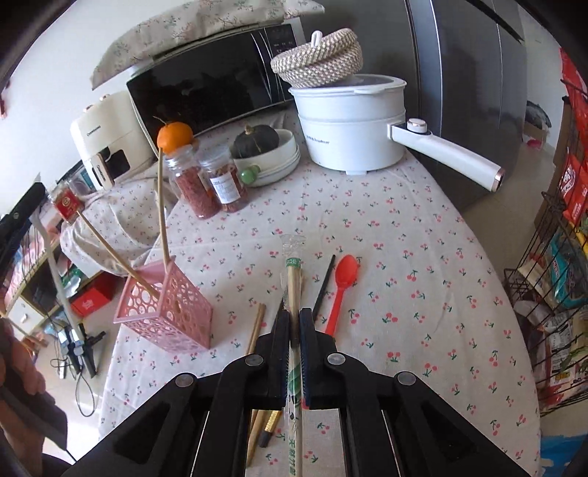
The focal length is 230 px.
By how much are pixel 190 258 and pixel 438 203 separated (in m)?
0.437

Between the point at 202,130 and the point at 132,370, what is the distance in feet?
1.845

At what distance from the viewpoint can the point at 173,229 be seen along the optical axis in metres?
0.433

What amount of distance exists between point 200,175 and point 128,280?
0.233 meters

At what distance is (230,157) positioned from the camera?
1.167 feet

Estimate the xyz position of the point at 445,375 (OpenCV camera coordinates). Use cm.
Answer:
(15.0, 11.8, 16.8)

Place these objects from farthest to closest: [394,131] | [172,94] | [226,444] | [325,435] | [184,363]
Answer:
[172,94] > [394,131] > [184,363] > [325,435] > [226,444]

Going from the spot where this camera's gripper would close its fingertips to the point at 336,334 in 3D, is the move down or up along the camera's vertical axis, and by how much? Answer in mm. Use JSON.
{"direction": "down", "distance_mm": 46}

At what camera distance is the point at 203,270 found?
0.339 metres

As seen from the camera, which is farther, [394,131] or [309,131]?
[309,131]

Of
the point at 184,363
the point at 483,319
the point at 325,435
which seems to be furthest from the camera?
the point at 184,363

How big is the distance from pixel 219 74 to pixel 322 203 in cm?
43.4

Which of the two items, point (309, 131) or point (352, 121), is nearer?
point (352, 121)

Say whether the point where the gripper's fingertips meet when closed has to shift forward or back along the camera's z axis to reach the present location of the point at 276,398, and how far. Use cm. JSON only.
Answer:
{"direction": "back", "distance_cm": 6.3}

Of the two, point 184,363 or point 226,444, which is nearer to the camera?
point 226,444

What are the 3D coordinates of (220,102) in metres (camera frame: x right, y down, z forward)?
(-0.193, -0.401, 0.459)

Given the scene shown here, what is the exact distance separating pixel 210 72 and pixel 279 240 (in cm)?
47.1

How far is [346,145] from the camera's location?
362mm

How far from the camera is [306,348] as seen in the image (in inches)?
3.42

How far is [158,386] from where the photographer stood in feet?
0.727

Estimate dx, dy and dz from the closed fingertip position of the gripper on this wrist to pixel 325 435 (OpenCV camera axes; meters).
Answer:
(0.027, 0.130, 0.035)

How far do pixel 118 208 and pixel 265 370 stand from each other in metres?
0.689

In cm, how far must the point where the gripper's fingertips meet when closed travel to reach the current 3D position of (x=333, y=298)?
14.1

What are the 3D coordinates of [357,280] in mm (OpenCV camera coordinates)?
(76, 27, 271)

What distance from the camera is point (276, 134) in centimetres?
43.0

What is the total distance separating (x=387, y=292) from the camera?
9.85 inches

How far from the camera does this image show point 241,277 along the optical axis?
0.315 m
